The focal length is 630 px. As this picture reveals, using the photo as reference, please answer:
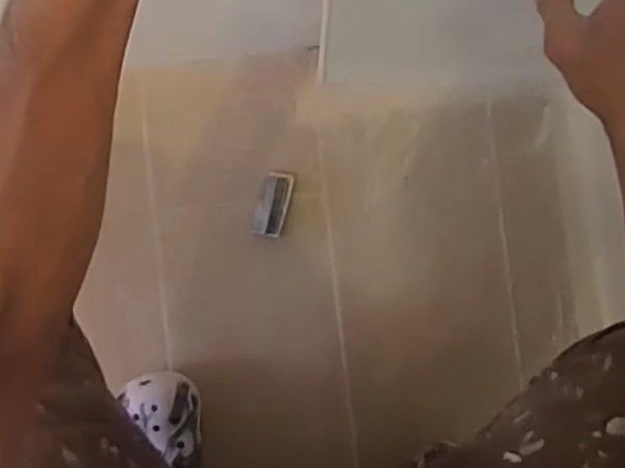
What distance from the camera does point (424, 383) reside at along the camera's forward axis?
2.354ft

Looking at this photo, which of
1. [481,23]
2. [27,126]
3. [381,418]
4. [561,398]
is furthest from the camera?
[381,418]

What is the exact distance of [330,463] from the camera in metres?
0.716

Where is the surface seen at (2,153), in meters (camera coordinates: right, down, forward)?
(-0.127, -0.033, 0.259)

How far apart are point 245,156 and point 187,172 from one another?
0.227 feet

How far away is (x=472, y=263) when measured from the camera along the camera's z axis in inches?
28.54

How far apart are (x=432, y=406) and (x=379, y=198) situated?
0.243 meters

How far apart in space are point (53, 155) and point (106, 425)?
26.0cm

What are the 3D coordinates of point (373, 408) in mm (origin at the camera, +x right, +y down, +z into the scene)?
(69, 197, 716)

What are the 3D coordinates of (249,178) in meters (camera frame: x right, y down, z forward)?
(-0.072, -0.064, 0.732)

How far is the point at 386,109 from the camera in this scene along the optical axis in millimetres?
710

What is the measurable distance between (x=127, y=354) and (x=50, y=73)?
516mm

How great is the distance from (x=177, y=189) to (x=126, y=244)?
84 millimetres

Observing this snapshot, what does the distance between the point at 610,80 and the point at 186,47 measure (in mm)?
463

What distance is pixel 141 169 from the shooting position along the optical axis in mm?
719

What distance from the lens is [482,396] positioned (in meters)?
0.707

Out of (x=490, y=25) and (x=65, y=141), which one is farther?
(x=490, y=25)

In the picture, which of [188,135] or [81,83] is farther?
[188,135]

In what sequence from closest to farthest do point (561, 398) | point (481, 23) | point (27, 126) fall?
point (27, 126), point (561, 398), point (481, 23)

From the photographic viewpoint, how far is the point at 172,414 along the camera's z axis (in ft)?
2.177

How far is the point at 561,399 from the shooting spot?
0.428 m

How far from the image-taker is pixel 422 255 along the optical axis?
0.729 meters
